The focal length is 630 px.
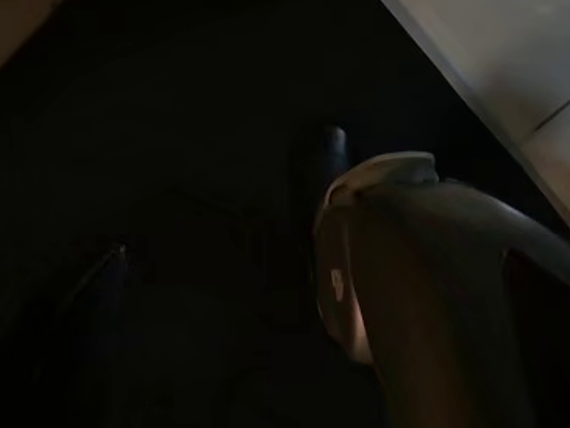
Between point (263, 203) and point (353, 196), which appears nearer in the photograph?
point (353, 196)

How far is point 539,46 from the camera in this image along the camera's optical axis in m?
0.555

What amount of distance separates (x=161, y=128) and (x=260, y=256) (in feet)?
0.502

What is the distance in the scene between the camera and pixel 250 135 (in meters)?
0.579

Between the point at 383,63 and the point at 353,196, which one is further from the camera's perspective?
the point at 383,63

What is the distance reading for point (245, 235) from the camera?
1.958ft

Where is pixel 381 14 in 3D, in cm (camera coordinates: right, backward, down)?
(8.6, -55.5, -17.8)

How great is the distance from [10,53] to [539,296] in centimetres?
58.4

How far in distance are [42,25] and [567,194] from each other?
1.691 feet

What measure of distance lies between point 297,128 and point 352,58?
0.080m

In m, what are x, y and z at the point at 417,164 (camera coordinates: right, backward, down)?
(0.071, -0.335, -0.026)

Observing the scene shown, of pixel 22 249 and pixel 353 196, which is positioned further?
pixel 22 249

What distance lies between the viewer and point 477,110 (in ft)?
1.883

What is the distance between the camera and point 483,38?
0.556m

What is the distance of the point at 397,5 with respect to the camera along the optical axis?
553 mm

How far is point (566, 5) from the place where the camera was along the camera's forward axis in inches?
21.50

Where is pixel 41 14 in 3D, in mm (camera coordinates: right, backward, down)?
(-224, -561, -183)

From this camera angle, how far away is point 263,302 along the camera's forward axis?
607mm

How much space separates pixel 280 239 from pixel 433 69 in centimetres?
21.2

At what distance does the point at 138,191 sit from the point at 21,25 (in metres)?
0.186

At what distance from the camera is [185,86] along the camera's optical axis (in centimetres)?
57.0
